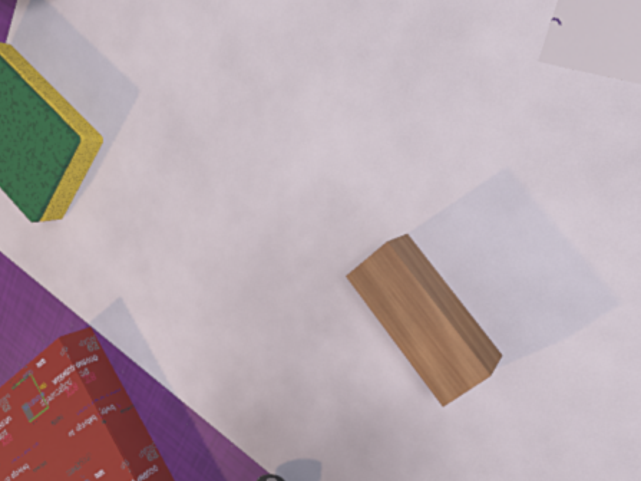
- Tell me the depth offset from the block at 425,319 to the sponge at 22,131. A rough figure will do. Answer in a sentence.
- The camera's distance to the sponge at 22,131 is greater than its distance to the block at 425,319 by 11 centimetres.
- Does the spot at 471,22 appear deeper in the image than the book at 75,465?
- No
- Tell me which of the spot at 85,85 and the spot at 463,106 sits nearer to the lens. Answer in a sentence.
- In the comparison between the spot at 85,85 and the spot at 463,106, the closer to the camera is the spot at 463,106.
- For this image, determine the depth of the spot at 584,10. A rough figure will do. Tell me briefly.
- The depth of the spot at 584,10 is 26 centimetres.
